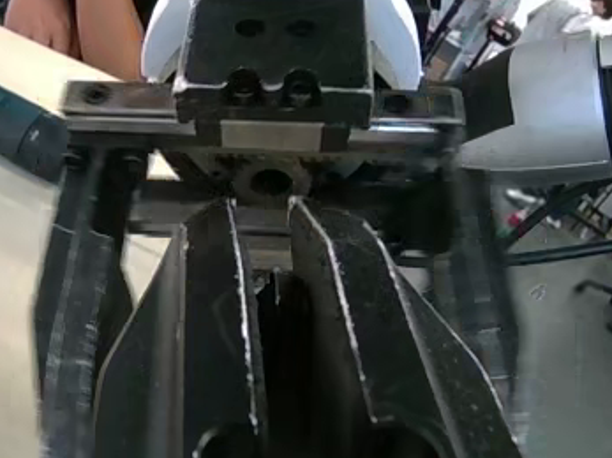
Seen from the camera, the point at (369, 409) lies at a depth of 6.1 centimetres.
Between the point at (595, 129) and the point at (214, 37), the nearer to the camera turns out to be the point at (214, 37).
The distance separating the point at (263, 175) and the point at (440, 339) is roughly 7.3 centimetres.
The point at (263, 175) appears at a camera distance of 13.7 centimetres.
Seen from the camera, the point at (507, 344) lies at a depth of 12.0 centimetres.
The camera sees the point at (101, 196) at a depth of 13.2 centimetres.
The 3D distance between the point at (369, 409) and the point at (507, 344) comes to 6.5 centimetres.
The estimated distance from the point at (595, 129) to the point at (101, 196) is 22.6 centimetres.
